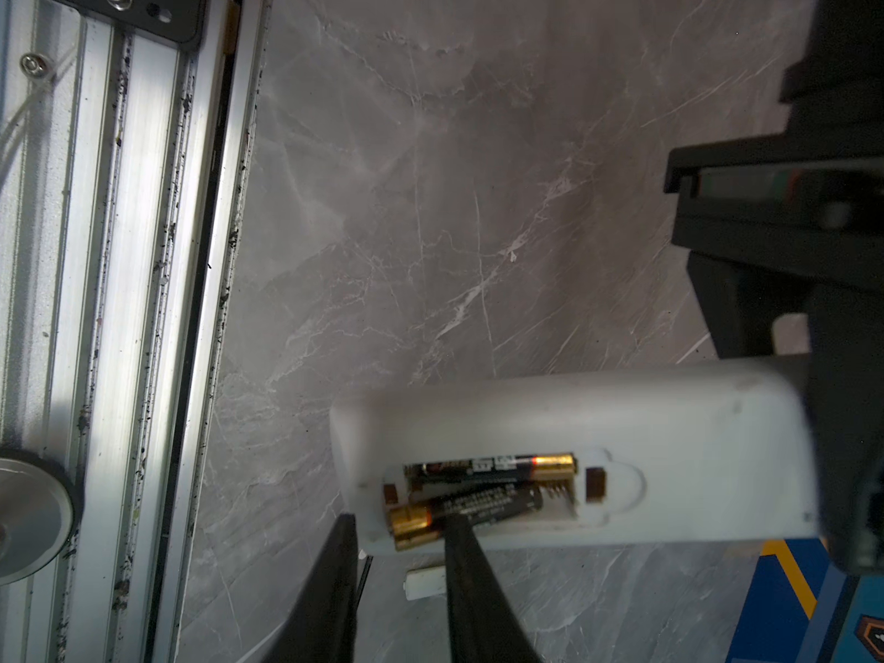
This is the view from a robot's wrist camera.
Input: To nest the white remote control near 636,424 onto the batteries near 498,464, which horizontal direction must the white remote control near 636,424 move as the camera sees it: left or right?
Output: left
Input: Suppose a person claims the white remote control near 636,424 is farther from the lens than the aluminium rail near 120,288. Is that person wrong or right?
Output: wrong
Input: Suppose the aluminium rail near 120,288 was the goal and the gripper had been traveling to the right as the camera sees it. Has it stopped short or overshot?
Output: overshot
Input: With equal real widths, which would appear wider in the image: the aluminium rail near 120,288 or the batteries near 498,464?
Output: the batteries
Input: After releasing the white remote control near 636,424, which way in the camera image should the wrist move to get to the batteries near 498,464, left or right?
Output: left
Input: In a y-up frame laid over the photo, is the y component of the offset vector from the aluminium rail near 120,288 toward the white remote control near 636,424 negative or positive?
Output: negative
